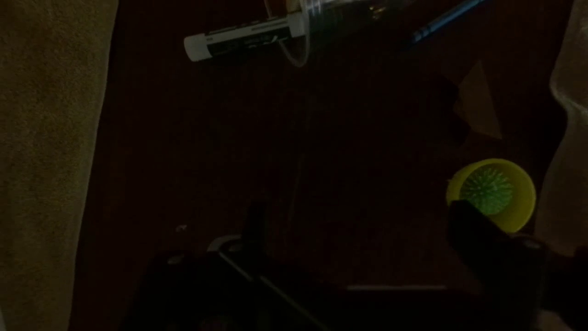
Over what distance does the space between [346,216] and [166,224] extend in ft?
0.503

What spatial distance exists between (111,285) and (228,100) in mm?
189

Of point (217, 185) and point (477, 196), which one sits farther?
point (217, 185)

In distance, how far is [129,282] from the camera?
0.960 ft

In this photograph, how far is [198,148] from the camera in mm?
282

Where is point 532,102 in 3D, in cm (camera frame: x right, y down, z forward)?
(19.1, -5.3, 27.3)

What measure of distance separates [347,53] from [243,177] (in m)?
0.133

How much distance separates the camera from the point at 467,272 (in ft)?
0.947

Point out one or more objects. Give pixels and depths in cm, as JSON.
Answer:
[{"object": "small yellow cup", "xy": [525, 198], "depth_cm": 25.1}]

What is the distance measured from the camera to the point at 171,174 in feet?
0.931

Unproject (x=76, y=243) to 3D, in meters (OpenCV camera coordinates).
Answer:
(-0.185, 0.064, 0.284)

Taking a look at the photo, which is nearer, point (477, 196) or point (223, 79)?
point (477, 196)

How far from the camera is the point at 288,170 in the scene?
28.4cm

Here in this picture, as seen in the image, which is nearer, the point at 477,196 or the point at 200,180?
the point at 477,196

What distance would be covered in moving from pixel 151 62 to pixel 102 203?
0.410ft

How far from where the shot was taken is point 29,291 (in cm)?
27.8

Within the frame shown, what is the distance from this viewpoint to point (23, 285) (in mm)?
277

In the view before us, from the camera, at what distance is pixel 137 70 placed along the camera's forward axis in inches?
10.84
